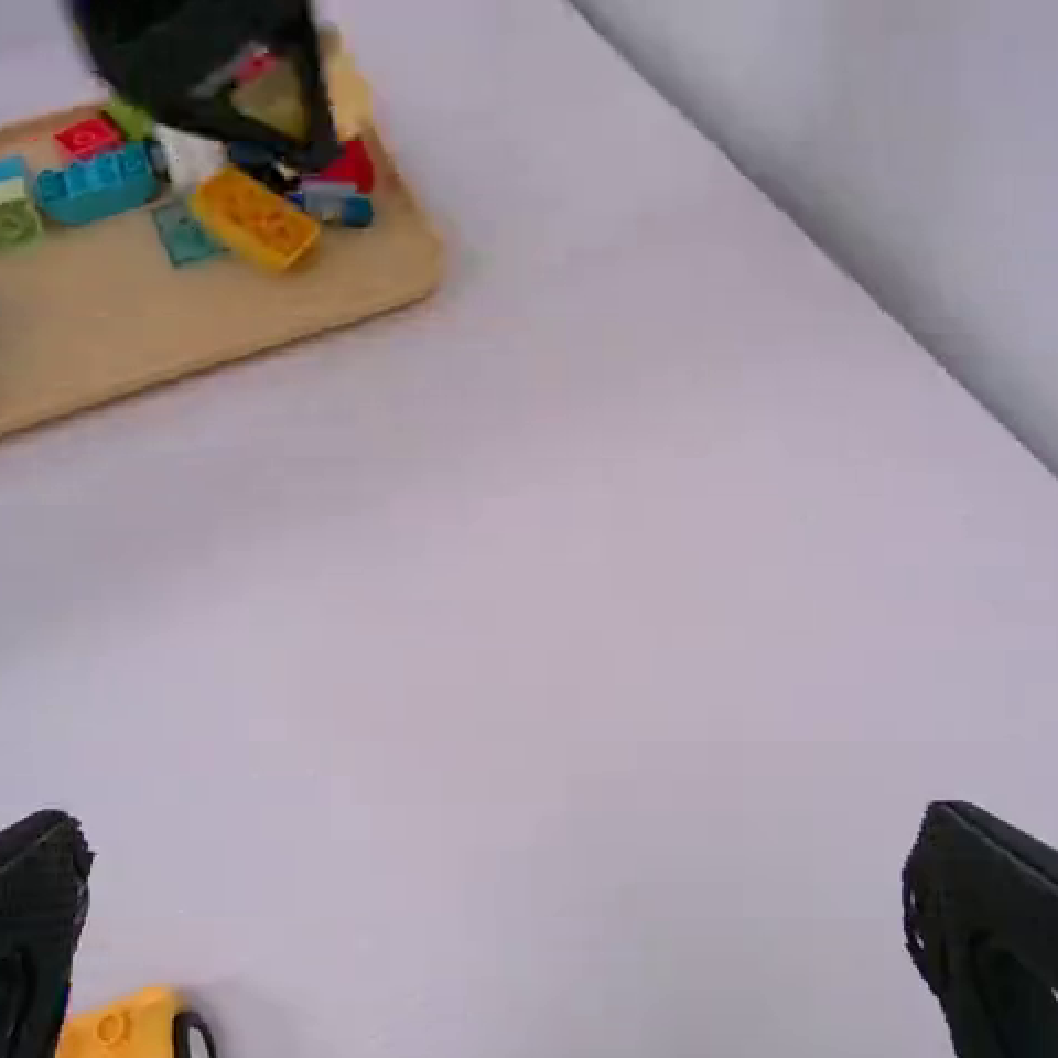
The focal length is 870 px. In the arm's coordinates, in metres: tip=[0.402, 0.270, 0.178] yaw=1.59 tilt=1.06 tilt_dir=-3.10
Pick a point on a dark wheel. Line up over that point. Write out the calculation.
Dark wheel: pixel (184, 1026)
Where the gripper would land: (543, 1037)
Gap right in the image ≈ -0.109 m
Gap up in the image ≈ 0.002 m
Image right, in the arm's axes = (cos(yaw), sin(yaw)) = (cos(1.59), sin(1.59)) = (-0.019, 1.000)
Image up, in the arm's axes = (-sin(yaw), cos(yaw)) = (-1.000, -0.019)
Move = gap right * image right + gap up * image up = -0.109 * (-0.019, 1.000) + 0.002 * (-1.000, -0.019) = (0.000, -0.109) m
Target = tip + move = (0.402, 0.270) + (0.000, -0.109) = (0.402, 0.161) m
Distance to move = sqrt(0.000^2 + (-0.109)^2) = 0.109 m
Lined up already (within 0.02 m)? 0.109 >= 0.02, so no
